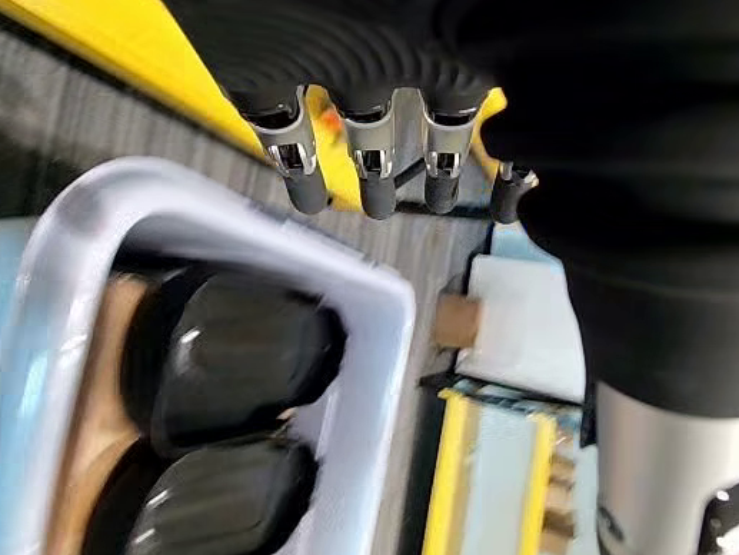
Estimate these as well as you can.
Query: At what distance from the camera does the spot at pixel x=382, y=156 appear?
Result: 6.4 in
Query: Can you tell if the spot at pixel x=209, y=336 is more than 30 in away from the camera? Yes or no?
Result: No
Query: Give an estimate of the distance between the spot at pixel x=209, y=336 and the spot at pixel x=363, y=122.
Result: 9.2 in
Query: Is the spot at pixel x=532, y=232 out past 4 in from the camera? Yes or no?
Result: No
